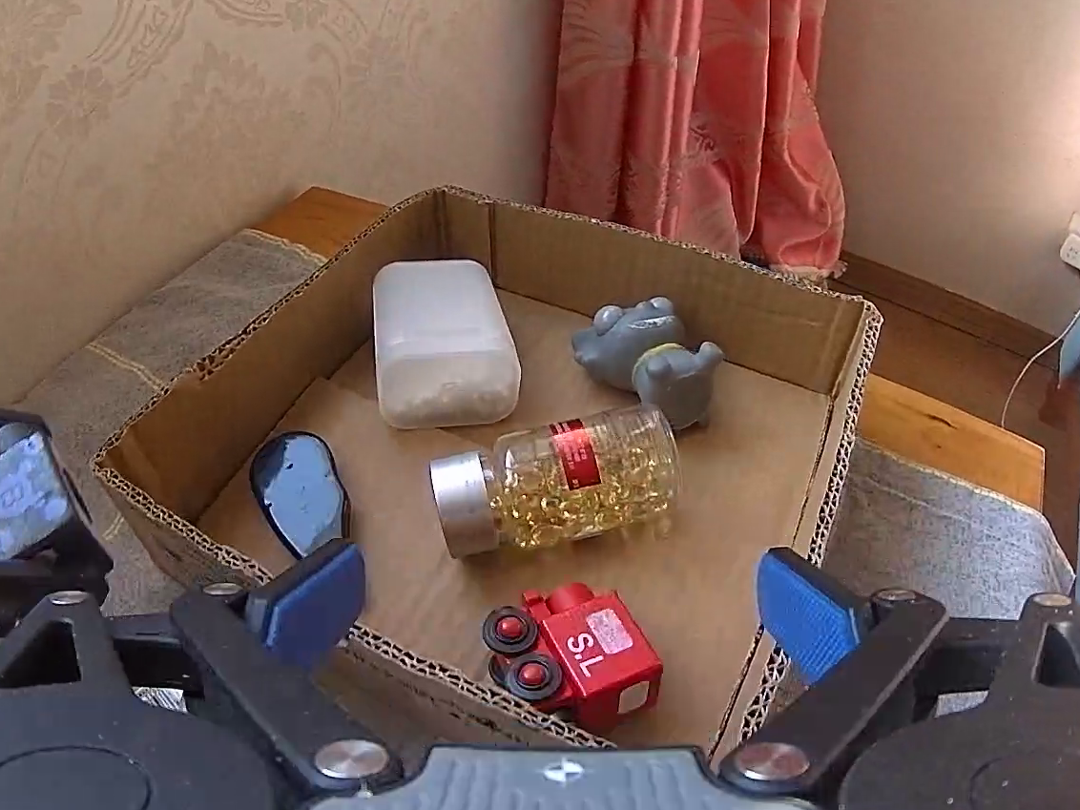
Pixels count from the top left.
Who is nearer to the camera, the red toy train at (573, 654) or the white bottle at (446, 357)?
Closer: the red toy train
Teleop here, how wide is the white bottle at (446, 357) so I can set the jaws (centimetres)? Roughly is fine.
Somewhere near 6 centimetres.
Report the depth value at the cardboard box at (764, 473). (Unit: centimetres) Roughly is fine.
Around 32 centimetres.
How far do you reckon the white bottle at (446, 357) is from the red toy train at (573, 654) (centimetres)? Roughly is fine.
~14 centimetres
